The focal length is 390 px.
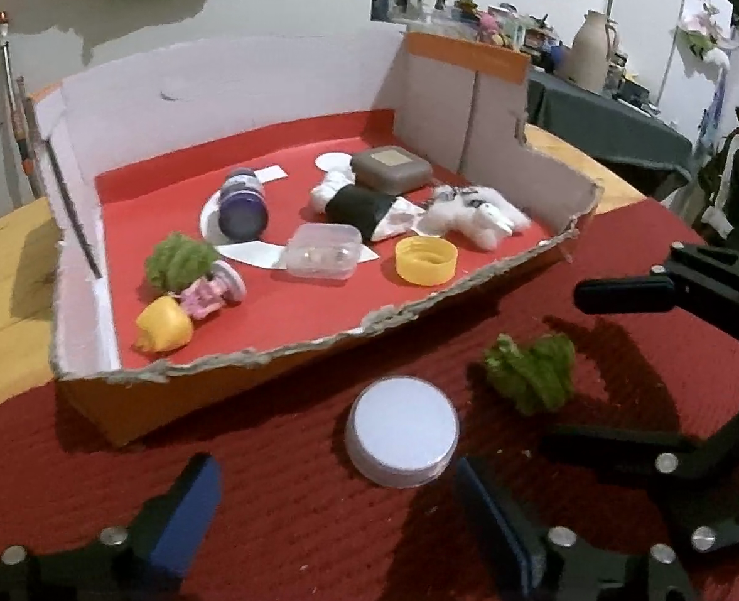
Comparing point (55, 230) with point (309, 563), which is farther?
point (55, 230)

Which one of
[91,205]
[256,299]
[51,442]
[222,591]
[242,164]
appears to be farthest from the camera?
[242,164]

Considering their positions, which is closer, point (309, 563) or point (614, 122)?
point (309, 563)

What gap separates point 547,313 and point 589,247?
104 mm

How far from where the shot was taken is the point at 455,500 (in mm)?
116

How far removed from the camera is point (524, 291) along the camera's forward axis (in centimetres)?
20.2

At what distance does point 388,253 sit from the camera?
0.673ft

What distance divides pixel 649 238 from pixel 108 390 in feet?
1.33

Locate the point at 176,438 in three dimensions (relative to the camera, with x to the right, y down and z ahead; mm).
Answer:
(-69, 48, 120)

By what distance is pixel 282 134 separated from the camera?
0.28 meters

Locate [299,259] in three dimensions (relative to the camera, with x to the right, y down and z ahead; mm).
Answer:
(-32, -19, 178)

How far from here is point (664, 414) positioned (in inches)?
6.05

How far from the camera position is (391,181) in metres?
0.24

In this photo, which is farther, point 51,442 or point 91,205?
point 91,205

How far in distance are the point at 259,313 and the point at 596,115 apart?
107.5 centimetres

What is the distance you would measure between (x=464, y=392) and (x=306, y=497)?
75 millimetres

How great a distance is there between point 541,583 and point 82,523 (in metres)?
0.14

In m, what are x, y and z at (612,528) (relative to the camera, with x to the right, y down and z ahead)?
(0.098, 0.083, 0.109)

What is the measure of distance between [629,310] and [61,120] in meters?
0.33

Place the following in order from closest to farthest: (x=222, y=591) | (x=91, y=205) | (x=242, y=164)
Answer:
(x=222, y=591) → (x=91, y=205) → (x=242, y=164)

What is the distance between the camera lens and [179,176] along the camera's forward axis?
0.822ft

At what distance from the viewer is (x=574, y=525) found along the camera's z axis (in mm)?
110

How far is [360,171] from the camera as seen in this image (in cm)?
25.6
